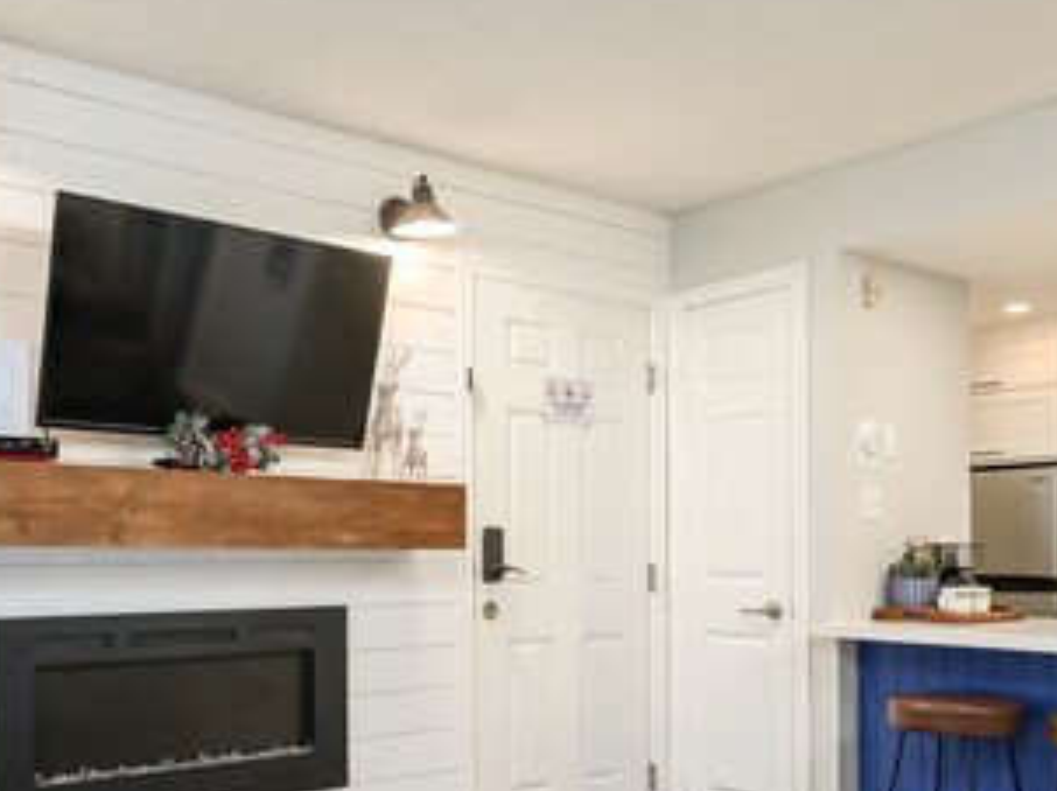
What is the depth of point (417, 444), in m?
3.91
